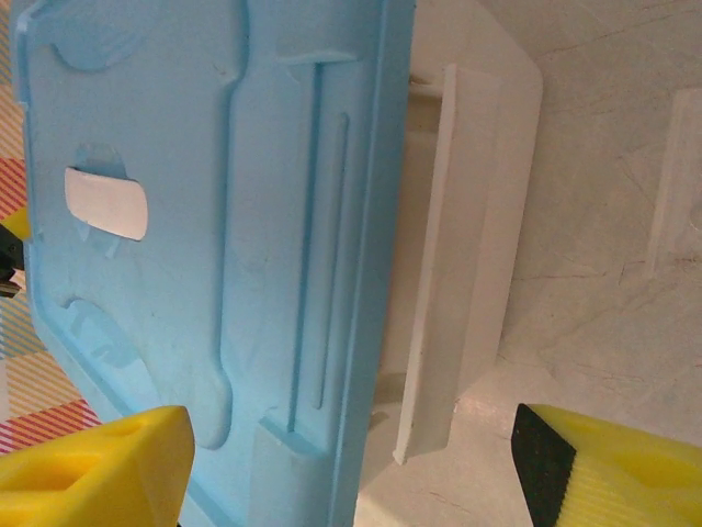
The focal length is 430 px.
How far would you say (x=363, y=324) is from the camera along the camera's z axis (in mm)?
102

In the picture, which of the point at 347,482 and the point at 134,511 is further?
the point at 347,482

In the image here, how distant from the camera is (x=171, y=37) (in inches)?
5.70

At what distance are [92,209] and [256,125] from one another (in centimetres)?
13.4

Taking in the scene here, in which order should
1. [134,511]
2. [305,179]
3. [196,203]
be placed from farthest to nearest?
[196,203], [305,179], [134,511]

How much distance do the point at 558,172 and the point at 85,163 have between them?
24.7cm

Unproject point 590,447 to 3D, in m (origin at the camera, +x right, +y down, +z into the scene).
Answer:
(0.040, 0.030, 0.069)

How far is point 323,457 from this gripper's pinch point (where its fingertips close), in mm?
23

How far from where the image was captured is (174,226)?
15.4 cm

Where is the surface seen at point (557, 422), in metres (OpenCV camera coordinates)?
(0.039, 0.029, 0.079)

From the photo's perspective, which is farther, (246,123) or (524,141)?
(524,141)

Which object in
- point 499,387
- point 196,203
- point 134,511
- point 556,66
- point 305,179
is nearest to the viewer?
point 134,511

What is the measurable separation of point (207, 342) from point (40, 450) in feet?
0.249

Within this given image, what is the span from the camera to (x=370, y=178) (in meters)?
0.094

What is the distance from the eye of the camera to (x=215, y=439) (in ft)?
0.482

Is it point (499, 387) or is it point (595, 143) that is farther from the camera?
point (499, 387)

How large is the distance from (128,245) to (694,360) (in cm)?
26.1

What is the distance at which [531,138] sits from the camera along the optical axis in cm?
22.6

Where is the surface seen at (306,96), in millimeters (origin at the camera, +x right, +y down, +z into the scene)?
(-9, -40, 101)

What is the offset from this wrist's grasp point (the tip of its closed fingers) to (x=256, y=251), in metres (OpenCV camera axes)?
(-0.027, -0.039, 0.031)

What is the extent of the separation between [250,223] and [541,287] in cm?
18.4

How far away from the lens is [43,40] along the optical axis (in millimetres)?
247

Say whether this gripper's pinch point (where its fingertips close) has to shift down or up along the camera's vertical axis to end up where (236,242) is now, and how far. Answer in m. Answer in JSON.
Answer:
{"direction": "up", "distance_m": 0.042}

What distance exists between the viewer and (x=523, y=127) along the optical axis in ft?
0.705

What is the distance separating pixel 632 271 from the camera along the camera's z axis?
21.2cm

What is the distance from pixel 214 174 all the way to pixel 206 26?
0.044 metres

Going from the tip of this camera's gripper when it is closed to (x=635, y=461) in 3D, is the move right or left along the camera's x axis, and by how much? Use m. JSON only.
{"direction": "right", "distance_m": 0.046}
